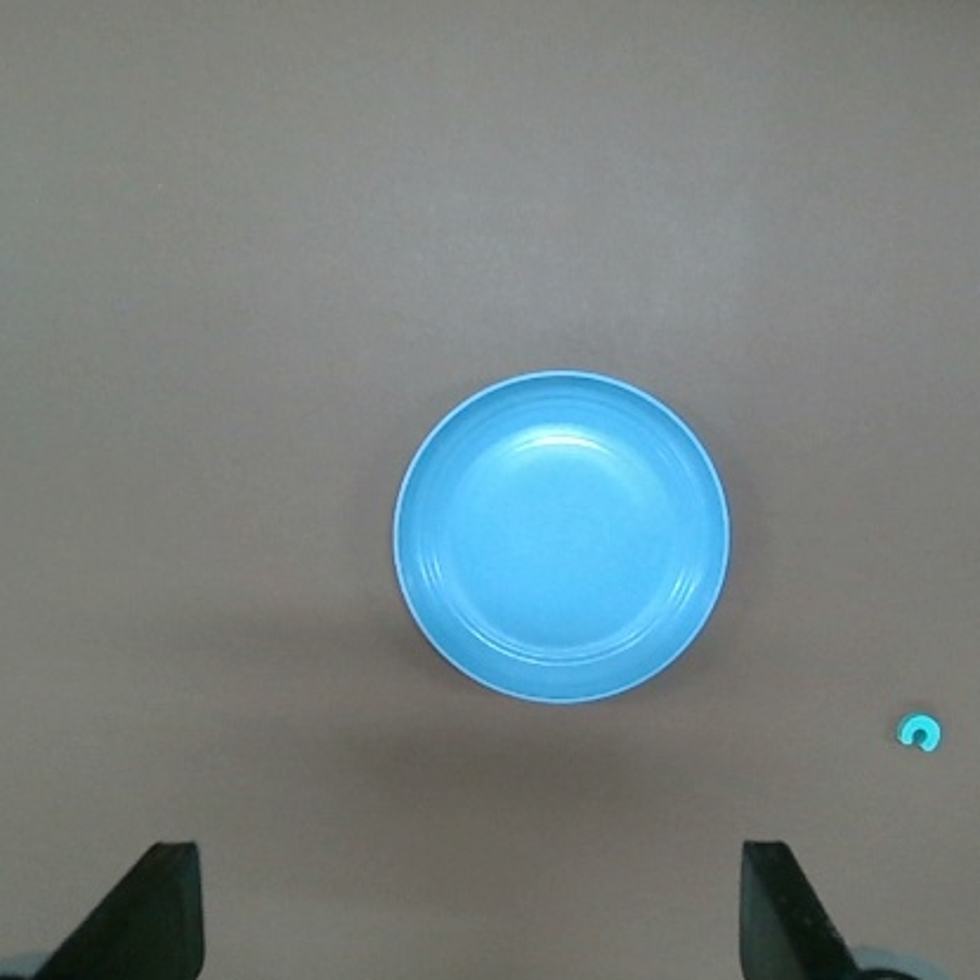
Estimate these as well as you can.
> Q: lateral offset of the blue plate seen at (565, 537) from the end effector's fingertips. [mm]
My estimate is 30 millimetres right.
> Moving forward 1000 millimetres along where it's aimed, does the hand stay short of the blue plate? Return a boolean.
False
> need the TCP aimed at the blue plate, camera frame up or down?
It's up.
